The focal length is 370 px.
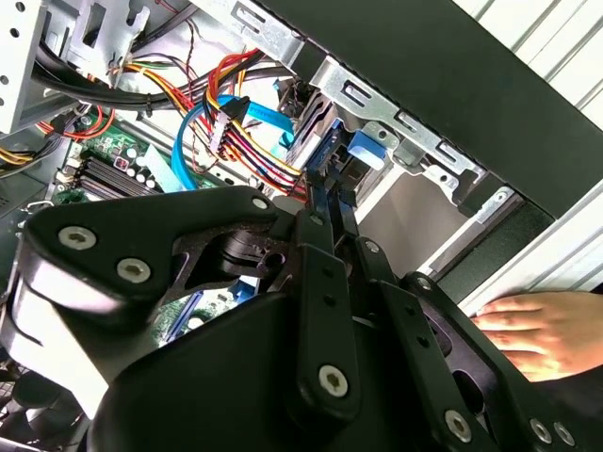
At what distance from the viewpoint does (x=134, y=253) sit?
72 mm

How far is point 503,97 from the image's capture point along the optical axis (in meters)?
0.140

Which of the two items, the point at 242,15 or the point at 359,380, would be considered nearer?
the point at 359,380

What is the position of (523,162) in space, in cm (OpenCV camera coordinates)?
(9.2, -2.5, 15.2)

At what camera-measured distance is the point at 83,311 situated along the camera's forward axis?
0.216ft

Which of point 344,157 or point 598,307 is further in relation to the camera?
point 598,307

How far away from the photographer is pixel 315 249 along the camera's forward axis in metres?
0.099

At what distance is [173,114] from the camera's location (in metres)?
0.317

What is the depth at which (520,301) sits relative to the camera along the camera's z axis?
1.301 ft

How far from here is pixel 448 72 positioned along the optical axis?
0.136 metres

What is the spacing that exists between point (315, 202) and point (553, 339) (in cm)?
37.3

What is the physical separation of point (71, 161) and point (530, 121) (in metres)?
0.323

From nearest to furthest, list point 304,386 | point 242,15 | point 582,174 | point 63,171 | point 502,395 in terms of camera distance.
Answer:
point 304,386 → point 502,395 → point 242,15 → point 582,174 → point 63,171

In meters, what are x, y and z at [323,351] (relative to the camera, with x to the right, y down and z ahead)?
(0.004, 0.023, 0.068)

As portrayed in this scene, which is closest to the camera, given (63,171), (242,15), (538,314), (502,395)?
(502,395)

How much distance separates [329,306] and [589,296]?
1.472 ft

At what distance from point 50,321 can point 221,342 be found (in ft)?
0.102

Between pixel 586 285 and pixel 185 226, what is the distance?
1.549 feet

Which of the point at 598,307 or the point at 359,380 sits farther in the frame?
the point at 598,307

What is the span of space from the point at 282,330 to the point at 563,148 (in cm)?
14.0

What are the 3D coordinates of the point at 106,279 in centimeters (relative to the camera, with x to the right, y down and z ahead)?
(-3.4, 1.0, 6.4)

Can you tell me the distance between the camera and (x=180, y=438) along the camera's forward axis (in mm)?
52

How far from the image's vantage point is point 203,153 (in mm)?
321
